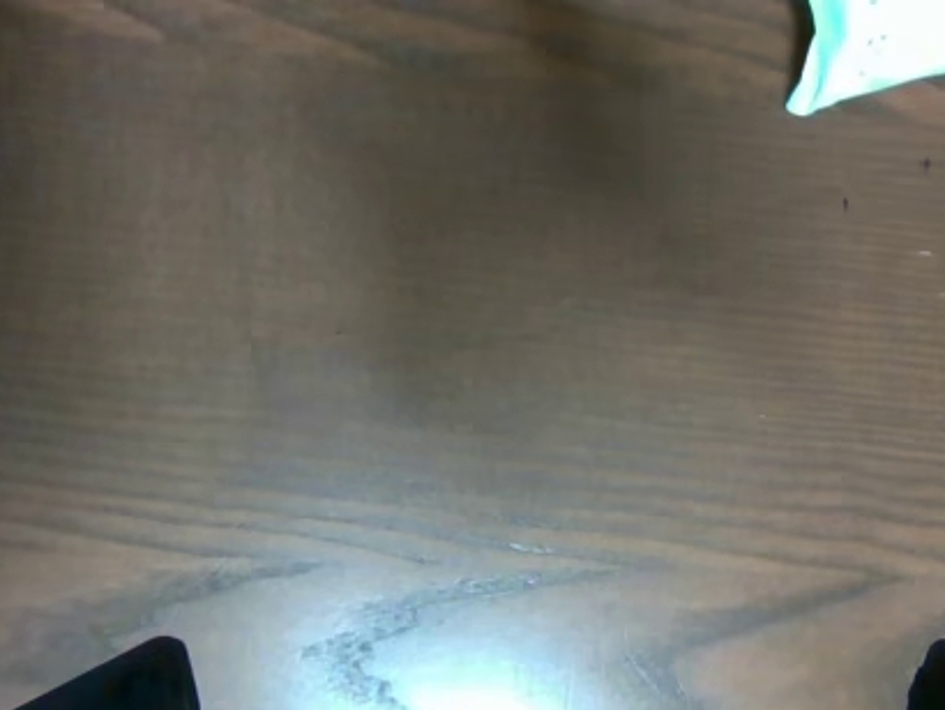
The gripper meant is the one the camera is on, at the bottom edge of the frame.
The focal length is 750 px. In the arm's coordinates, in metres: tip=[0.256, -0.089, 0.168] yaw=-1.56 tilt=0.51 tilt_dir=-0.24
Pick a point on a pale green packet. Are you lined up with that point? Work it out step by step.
Pale green packet: pixel (886, 42)
Spot straight below the gripper: (478, 525)
Offset right in the image ≈ 0.154 m
Offset up in the image ≈ 0.188 m
Image right, in the arm's axes = (cos(yaw), sin(yaw)) = (cos(-1.56), sin(-1.56)) = (0.011, -1.000)
Image up, in the arm's axes = (-sin(yaw), cos(yaw)) = (1.000, 0.011)
Move = offset right * image right + offset up * image up = 0.154 * (0.011, -1.000) + 0.188 * (1.000, 0.011) = (0.190, -0.152) m
New position = tip + move = (0.256, -0.089) + (0.190, -0.152) = (0.446, -0.241) m
Distance to move = sqrt(0.190^2 + (-0.152)^2) = 0.243 m
Lined up (within 0.02 m)? 0.243 >= 0.02, so no
